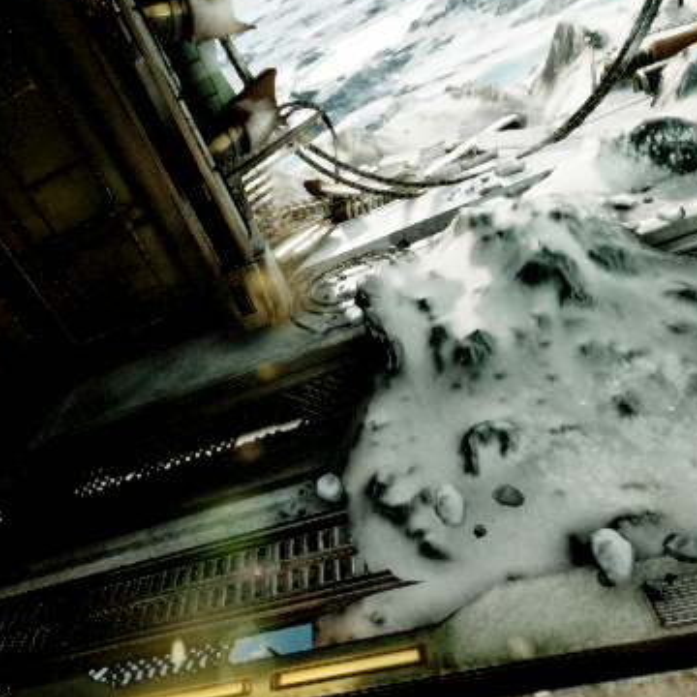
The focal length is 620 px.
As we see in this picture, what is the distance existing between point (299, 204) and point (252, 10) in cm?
7474

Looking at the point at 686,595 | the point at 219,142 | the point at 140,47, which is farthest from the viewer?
the point at 219,142

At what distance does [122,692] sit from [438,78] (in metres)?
12.0

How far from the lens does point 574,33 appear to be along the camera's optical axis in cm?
695

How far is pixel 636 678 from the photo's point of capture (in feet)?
6.97

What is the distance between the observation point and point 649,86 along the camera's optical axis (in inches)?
187

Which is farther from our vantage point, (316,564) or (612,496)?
(316,564)

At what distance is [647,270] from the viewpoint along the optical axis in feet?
10.9

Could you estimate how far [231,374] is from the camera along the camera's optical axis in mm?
3865

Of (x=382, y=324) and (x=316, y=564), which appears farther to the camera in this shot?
(x=382, y=324)

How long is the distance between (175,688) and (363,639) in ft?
2.93

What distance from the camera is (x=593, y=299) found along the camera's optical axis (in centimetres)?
325

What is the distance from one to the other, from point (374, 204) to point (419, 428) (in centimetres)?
258

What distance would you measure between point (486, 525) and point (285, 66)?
23.2 meters

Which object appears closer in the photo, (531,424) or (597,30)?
(531,424)

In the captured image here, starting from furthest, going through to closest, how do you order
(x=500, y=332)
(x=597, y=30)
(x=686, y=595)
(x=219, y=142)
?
(x=597, y=30) → (x=219, y=142) → (x=500, y=332) → (x=686, y=595)

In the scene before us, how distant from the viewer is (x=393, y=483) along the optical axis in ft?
9.81

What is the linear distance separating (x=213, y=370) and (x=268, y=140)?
1767mm

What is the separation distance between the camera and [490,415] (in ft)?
9.95

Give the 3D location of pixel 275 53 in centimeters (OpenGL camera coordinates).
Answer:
(-302, 1122, -2480)

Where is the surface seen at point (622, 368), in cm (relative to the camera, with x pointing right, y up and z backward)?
(121, -11, -303)

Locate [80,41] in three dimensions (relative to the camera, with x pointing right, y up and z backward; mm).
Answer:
(-1595, 1787, -3618)

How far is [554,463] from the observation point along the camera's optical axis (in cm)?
284
